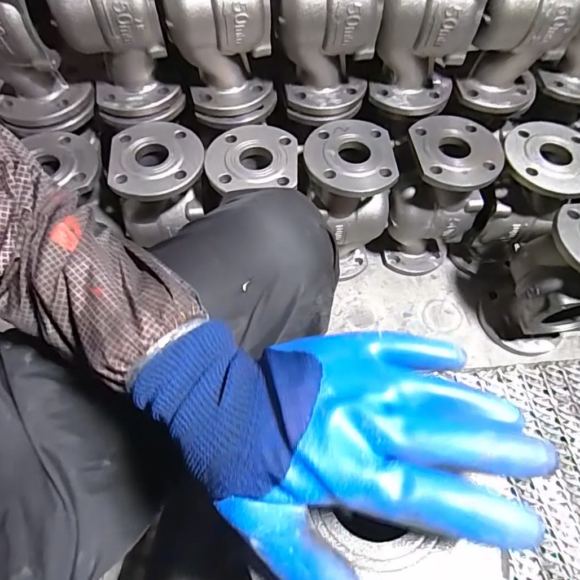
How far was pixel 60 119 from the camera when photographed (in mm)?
649

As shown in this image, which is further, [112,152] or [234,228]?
[112,152]

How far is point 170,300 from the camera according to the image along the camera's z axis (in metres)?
0.24

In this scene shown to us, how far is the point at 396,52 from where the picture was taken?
629mm

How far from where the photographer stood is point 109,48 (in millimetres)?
599

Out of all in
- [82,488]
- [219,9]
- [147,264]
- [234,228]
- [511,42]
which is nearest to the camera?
[147,264]

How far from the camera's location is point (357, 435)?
190mm

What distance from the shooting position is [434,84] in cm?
70.1

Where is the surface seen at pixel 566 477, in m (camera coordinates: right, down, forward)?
(0.339, 0.230, 0.503)

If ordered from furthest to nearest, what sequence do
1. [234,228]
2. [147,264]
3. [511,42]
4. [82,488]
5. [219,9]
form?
[511,42] > [219,9] > [82,488] > [234,228] > [147,264]

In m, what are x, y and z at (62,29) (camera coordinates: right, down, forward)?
(-0.318, -0.364, 0.574)

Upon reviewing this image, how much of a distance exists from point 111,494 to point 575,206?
69.7cm

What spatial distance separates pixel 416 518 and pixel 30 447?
0.28m

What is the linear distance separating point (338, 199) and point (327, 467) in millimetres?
559

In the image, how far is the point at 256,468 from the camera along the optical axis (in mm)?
196

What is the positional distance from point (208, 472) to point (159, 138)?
58.6cm

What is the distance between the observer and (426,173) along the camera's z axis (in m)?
0.64

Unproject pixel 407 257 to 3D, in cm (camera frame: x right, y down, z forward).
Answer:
(24.9, -6.9, 86.9)

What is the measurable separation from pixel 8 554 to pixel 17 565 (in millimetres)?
11

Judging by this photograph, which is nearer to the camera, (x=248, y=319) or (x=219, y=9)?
(x=248, y=319)

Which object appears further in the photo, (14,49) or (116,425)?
(14,49)

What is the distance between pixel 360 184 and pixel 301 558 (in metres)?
0.53

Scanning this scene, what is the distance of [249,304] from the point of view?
308 mm
